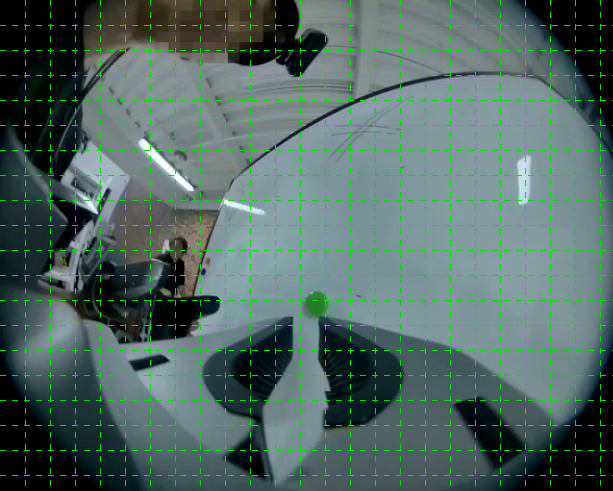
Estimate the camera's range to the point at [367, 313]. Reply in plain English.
Somewhere near 13.9 centimeters.

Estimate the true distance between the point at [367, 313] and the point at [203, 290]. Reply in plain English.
Approximately 51.7 centimeters.

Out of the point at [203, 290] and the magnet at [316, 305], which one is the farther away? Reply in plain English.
The point at [203, 290] is further away.

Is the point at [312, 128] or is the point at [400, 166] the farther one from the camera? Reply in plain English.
The more distant is the point at [312, 128].

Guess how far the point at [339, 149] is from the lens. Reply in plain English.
Close to 24.9 centimeters.

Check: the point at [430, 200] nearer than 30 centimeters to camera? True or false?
True

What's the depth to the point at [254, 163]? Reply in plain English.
52.1 centimeters from the camera.

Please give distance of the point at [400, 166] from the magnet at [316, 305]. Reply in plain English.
About 22.0 centimeters apart.

